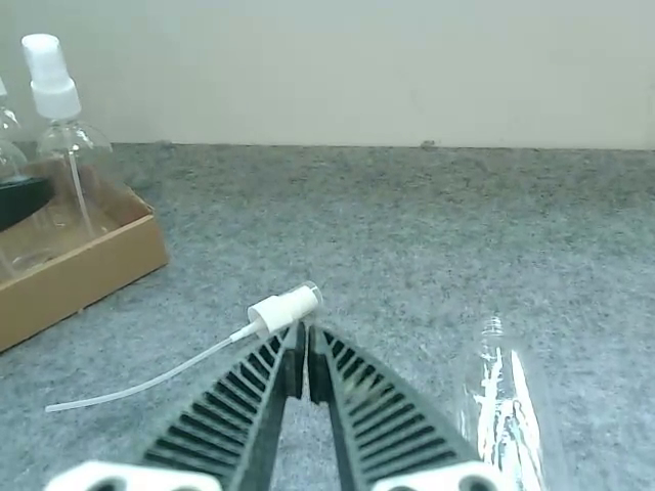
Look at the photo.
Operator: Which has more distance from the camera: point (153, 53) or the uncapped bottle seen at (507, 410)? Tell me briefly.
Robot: Comparing point (153, 53) and the uncapped bottle seen at (507, 410), the more distant object is point (153, 53).
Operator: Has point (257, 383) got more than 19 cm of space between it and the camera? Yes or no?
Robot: no
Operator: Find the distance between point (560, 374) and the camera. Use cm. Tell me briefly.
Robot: Seen from the camera, point (560, 374) lies at a depth of 23.6 cm.
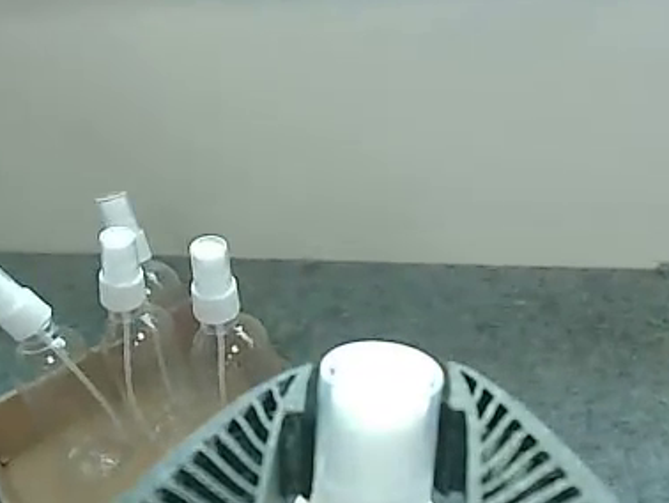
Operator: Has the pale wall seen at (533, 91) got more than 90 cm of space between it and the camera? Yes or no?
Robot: no
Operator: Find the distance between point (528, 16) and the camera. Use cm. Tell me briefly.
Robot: Seen from the camera, point (528, 16) lies at a depth of 46.1 cm.
